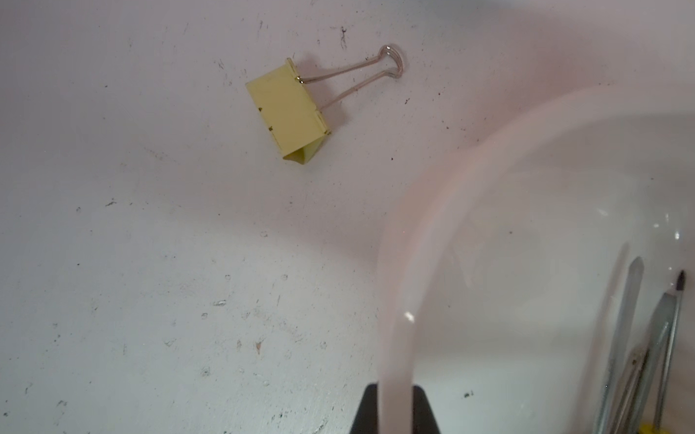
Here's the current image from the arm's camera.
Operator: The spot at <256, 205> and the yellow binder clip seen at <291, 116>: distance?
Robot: roughly 0.059 m
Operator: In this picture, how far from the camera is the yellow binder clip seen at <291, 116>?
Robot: roughly 0.203 m
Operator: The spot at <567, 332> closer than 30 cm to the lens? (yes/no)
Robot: yes
